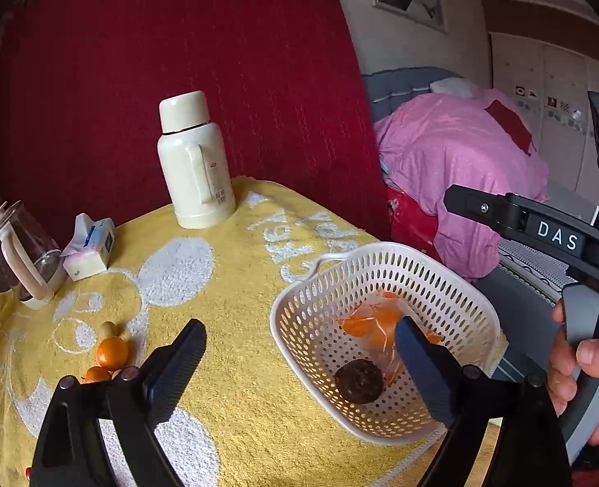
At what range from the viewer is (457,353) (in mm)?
190

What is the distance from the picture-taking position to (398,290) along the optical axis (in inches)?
10.15

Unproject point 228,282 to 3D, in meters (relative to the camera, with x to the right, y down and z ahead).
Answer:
(-0.094, 0.051, 0.324)

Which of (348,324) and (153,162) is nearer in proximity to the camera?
(348,324)

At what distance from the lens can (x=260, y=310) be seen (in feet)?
0.934

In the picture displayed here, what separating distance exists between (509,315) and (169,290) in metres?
1.162

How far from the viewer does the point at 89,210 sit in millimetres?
701

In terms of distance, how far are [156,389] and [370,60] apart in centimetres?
176.9

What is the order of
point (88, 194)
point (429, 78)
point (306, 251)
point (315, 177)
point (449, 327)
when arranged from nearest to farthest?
point (449, 327) < point (306, 251) < point (88, 194) < point (315, 177) < point (429, 78)

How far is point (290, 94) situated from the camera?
3.027 feet

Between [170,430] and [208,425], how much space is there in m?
0.041

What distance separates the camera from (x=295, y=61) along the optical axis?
0.886m

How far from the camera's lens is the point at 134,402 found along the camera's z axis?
0.054 m

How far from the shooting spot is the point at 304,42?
2.857ft

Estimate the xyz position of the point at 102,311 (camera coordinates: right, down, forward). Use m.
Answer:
(-0.287, 0.096, 0.275)

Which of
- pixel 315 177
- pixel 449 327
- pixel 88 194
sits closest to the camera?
pixel 449 327

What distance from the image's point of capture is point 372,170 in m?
1.184

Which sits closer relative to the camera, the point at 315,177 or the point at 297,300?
the point at 297,300

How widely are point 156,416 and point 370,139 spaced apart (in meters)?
1.278

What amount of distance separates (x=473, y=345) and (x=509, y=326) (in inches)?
37.54

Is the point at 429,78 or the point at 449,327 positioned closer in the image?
the point at 449,327

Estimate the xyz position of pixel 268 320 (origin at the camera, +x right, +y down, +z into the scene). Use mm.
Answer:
(-35, 86, 271)

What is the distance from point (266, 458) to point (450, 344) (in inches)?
7.91
